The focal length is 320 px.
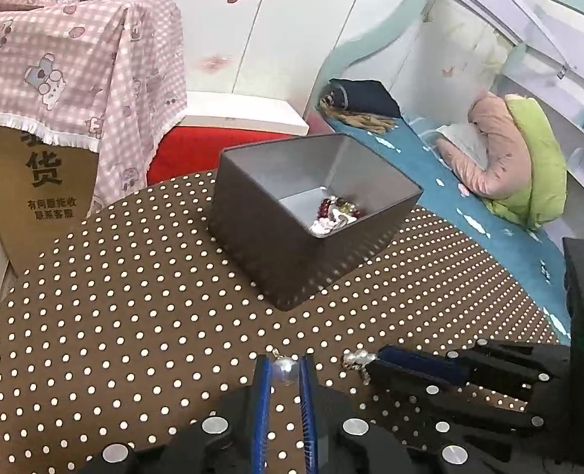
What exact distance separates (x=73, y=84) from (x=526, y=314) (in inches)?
32.46

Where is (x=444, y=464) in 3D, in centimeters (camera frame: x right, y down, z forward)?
(3.6, 5.1, 5.4)

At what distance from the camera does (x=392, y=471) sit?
0.054m

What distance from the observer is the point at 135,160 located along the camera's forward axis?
2.136 ft

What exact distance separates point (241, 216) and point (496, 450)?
19.7 centimetres

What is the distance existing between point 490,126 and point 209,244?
5.083 feet

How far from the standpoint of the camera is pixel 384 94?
1.377m

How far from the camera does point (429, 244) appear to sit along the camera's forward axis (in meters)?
0.327

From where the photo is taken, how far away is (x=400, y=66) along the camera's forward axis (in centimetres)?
149.1

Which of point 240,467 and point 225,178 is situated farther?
point 225,178

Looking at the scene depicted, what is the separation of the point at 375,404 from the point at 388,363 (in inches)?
1.13

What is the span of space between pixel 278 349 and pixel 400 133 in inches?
62.23

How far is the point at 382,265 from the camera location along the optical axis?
27.6 centimetres

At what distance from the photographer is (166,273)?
20.3 cm

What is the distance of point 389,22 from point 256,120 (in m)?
0.859

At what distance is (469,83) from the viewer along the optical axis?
163.6cm

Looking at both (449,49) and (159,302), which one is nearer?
(159,302)

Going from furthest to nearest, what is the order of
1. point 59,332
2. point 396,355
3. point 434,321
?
1. point 434,321
2. point 396,355
3. point 59,332

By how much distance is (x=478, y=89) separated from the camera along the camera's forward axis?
5.512ft

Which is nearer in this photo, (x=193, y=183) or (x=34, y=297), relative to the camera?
(x=34, y=297)

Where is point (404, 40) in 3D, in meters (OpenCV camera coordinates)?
(0.569, -1.039, 1.380)

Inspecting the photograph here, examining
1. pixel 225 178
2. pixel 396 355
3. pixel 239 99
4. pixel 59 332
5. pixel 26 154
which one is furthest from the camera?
pixel 239 99

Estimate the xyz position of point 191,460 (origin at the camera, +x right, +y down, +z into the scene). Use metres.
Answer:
(-0.023, 0.049, 0.057)
